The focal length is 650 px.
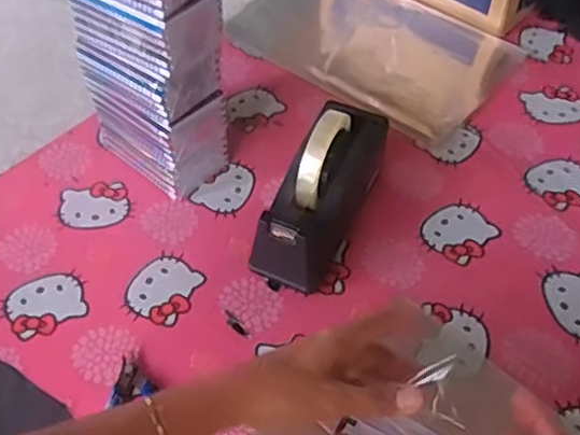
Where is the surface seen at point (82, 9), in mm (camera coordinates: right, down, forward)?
(-211, -210, 660)

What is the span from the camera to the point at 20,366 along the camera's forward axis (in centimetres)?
63.3

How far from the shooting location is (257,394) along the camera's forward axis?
17.19 inches

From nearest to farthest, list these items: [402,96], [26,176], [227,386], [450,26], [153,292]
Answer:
1. [227,386]
2. [153,292]
3. [26,176]
4. [402,96]
5. [450,26]

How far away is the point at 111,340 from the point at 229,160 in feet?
0.915

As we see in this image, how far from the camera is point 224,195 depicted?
784mm

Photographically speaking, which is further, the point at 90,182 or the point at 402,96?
the point at 402,96

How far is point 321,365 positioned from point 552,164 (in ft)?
1.710

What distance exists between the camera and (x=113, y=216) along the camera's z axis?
2.505ft

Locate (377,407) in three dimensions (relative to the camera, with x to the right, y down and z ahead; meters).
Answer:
(0.056, 0.124, 0.426)

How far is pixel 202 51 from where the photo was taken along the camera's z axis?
2.239 feet

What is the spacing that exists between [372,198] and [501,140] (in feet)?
0.677

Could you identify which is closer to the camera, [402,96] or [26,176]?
[26,176]

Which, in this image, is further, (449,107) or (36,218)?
(449,107)

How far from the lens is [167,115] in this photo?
0.680m

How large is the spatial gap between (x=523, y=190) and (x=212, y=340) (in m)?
0.419

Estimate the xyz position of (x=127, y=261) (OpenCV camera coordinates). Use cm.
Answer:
(-18.1, 4.9, 71.8)

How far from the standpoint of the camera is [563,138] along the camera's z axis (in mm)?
862

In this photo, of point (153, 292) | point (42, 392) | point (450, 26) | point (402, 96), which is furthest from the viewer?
point (450, 26)

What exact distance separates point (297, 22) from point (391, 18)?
165 mm

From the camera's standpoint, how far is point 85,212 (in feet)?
2.506

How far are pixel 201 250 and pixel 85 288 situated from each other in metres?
0.133

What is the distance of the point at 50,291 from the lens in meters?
0.689
